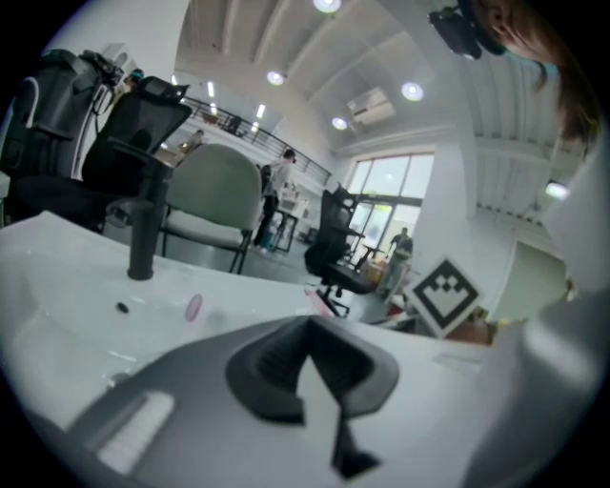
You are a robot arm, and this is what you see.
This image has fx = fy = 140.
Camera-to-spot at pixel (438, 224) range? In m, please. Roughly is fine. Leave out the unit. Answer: 2.4
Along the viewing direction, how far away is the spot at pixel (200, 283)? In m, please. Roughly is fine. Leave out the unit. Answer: 0.2
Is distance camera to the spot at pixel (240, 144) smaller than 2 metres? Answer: Nope
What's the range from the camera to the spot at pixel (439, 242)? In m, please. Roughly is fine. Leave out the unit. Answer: 2.3
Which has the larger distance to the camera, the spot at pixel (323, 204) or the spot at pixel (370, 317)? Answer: spot at pixel (370, 317)
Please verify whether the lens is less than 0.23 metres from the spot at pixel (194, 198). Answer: Nope
